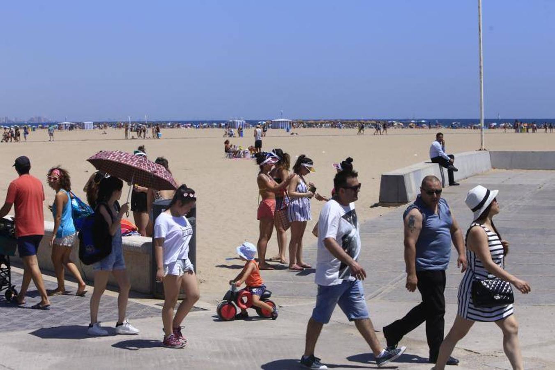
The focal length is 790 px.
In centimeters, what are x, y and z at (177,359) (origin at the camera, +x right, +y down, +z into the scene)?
(-81, 142, 646)

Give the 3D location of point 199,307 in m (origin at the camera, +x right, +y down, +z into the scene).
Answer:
(-0.85, 1.33, 8.58)

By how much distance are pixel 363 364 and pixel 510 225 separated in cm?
822

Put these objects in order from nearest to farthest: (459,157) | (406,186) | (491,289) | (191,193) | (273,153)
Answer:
(491,289), (191,193), (273,153), (406,186), (459,157)

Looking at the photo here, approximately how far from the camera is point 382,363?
245 inches

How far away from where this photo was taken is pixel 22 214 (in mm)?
8195

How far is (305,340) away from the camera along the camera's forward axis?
684cm

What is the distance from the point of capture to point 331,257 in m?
6.03

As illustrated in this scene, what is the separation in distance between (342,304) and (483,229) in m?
1.28

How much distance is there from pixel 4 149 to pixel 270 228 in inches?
1620

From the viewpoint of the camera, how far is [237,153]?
123 ft

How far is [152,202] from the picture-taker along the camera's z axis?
10.7m

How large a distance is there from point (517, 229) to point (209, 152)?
104ft

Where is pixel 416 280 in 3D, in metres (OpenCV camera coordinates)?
(1.07, 0.74, 6.09)

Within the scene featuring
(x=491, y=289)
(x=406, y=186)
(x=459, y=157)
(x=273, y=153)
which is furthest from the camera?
(x=459, y=157)

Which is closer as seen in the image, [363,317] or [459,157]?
[363,317]

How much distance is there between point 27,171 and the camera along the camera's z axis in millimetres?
8266

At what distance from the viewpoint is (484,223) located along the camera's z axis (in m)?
5.59

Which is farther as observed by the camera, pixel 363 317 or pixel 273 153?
pixel 273 153

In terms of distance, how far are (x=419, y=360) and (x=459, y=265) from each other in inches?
34.7

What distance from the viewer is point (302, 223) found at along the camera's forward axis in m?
10.4

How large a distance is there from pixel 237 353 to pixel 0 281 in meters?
3.53

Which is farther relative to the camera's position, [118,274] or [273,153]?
[273,153]
